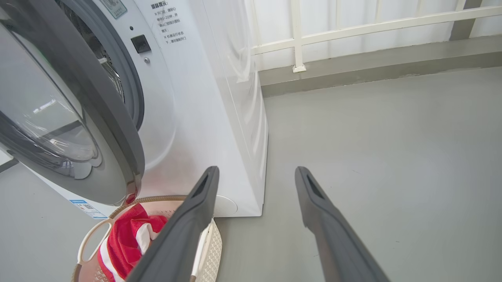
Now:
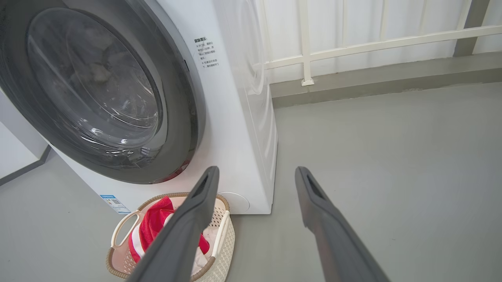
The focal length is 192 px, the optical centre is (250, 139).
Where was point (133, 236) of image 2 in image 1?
[102, 251]
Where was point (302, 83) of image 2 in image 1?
[294, 69]
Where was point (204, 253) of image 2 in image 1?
hidden
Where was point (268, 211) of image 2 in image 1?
[258, 213]
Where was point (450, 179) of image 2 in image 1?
[455, 171]
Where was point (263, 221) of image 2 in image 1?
[253, 224]
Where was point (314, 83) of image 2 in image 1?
[306, 69]
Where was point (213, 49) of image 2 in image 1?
[177, 18]
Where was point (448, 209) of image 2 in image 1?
[454, 205]
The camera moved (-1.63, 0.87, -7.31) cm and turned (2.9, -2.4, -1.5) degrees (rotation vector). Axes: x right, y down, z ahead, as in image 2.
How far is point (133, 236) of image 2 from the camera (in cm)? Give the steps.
In image 1: (102, 251)
Lens distortion: too large to triangulate
Depth ≈ 46.2 cm
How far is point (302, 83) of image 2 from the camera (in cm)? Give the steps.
In image 1: (294, 69)
Lens distortion: small
With the camera's turn undone = (294, 69) rotated by (-2.9, 2.4, 1.5) degrees = (303, 80)
Disparity in y = 80 - 83 = -3 px, too small to triangulate
Depth ≈ 121.9 cm
